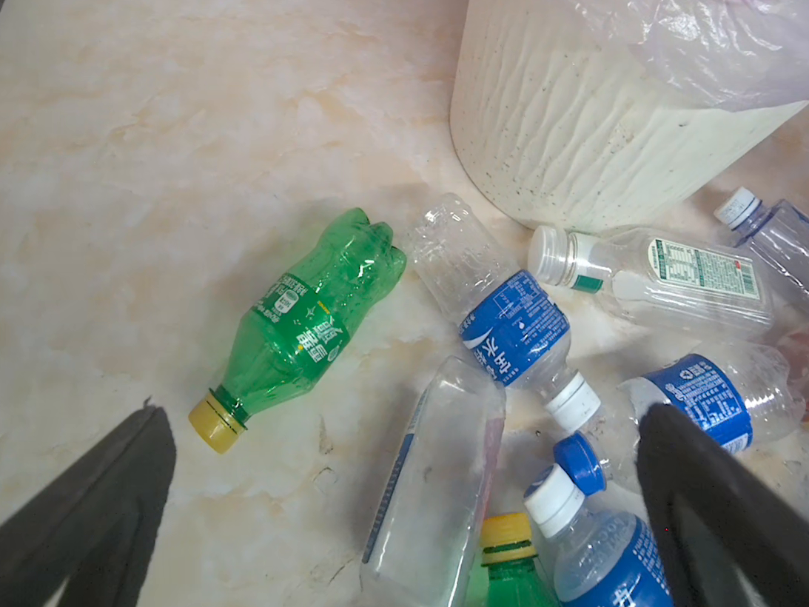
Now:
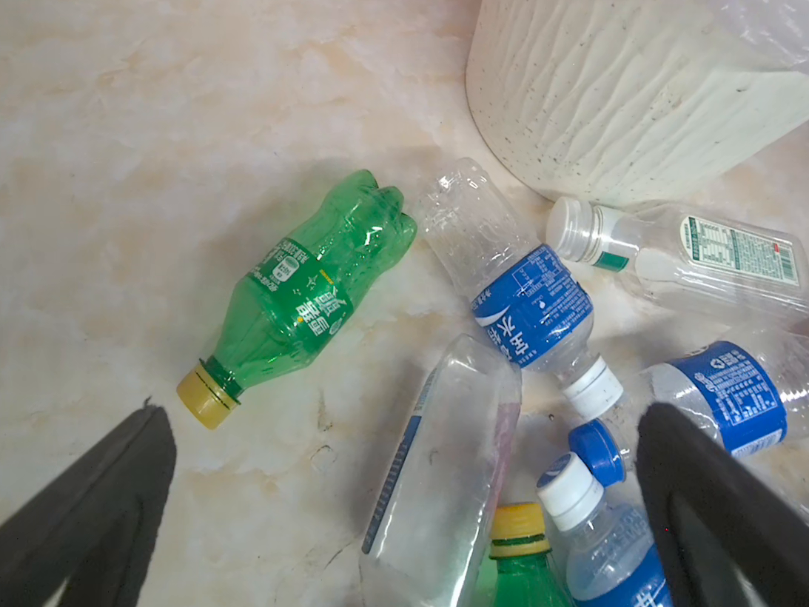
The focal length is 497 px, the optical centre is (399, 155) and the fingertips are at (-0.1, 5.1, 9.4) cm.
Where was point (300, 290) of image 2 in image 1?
[300, 320]
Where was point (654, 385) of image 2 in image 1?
[632, 397]
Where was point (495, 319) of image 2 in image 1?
[480, 341]
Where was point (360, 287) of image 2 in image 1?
[356, 317]
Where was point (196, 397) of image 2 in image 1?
[206, 423]
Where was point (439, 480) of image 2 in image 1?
[432, 493]
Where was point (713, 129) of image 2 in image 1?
[666, 159]
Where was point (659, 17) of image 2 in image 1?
[605, 65]
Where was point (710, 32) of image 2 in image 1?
[647, 78]
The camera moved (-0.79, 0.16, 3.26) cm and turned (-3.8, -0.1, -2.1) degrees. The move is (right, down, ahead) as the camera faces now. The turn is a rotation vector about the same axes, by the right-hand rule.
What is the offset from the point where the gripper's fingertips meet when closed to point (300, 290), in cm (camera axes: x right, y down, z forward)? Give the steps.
In image 1: (300, 320)
Lens distortion: small, but non-square pixels can throw off triangulation
Estimated depth ~ 27.5 cm
Right of the camera ~ -5.5 cm
Down from the camera ~ 7.0 cm
From the fingertips = (right, down, depth) - fingertips = (-5.5, 7.0, 27.5) - (-0.1, 5.1, 9.4) = (-5.4, 1.9, 18.1) cm
Between the fingers? no
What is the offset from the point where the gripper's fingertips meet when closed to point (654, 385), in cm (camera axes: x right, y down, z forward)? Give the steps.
In image 1: (632, 397)
Lens distortion: small
Corrected for the turn = (632, 397) rotated by (3.8, 0.1, 2.1) degrees = (618, 366)
Parallax in x = 618 - 654 = -36 px
Pixels from centre = 618 - 399 = 219 px
Depth = (focal length * move right - pixels from centre * move ahead) / parallax = (497 * (-0.79) - 219 * 3.26) / (-36) = (-392.63 - 713.94) / (-36) = -1106.57 / (-36) = 30.7 cm
Right of the camera ~ 15.7 cm
Down from the camera ~ 13.4 cm
From the fingertips = (right, down, depth) - fingertips = (15.7, 13.4, 30.7) - (-0.1, 5.1, 9.4) = (15.8, 8.3, 21.3) cm
Between the fingers? no
